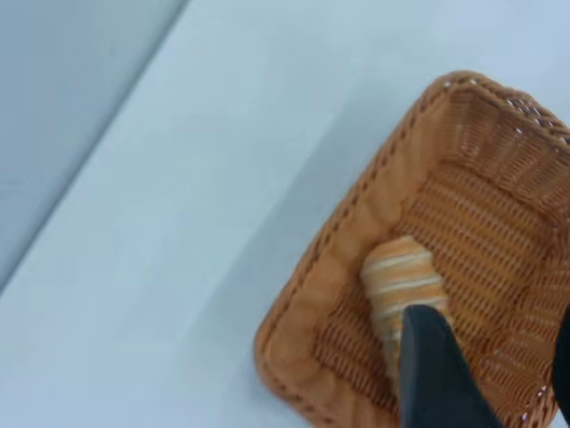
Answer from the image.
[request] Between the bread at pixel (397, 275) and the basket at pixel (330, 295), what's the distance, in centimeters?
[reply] Approx. 6.0 cm.
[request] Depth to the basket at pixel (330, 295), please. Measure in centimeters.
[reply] Approx. 47.0 cm.
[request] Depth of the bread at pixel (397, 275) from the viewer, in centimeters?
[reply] Approx. 45.4 cm.
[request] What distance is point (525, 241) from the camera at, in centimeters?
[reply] Approx. 48.3 cm.
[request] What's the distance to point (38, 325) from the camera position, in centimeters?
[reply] Approx. 53.8 cm.
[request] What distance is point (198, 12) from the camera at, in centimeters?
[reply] Approx. 58.6 cm.
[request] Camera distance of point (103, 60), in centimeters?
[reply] Approx. 54.3 cm.
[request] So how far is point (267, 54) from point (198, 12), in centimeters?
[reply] Approx. 9.0 cm.
